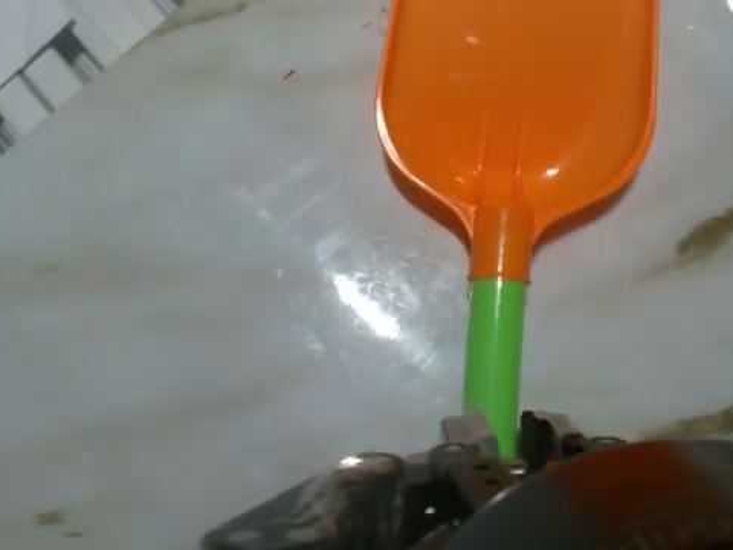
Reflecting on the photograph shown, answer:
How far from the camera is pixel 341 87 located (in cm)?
28.7

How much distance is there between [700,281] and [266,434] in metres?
0.176

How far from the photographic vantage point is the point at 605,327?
0.263 metres

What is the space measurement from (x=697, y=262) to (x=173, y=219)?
0.207 metres

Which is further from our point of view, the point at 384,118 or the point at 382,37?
the point at 382,37

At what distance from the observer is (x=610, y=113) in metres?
0.263

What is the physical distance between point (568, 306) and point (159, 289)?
6.34 inches

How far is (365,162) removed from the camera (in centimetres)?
28.1

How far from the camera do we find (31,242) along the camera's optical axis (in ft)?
0.933

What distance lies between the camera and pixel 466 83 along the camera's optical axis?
0.881ft

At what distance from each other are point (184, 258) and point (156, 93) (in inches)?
2.83

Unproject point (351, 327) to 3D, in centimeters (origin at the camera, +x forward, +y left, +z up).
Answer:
(26.9, 0.6, -2.1)

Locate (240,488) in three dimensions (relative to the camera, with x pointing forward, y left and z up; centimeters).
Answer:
(26.1, 4.7, -8.0)

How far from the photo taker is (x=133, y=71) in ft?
0.967

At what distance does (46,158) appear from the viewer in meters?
0.290

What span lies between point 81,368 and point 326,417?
9.8cm

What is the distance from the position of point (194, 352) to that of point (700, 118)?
0.222 meters

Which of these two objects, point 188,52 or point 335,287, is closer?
point 335,287

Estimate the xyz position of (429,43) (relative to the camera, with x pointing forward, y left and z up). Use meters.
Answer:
(0.265, -0.024, 0.089)

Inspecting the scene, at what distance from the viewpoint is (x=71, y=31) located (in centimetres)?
30.0

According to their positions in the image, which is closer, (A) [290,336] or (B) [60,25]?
(A) [290,336]
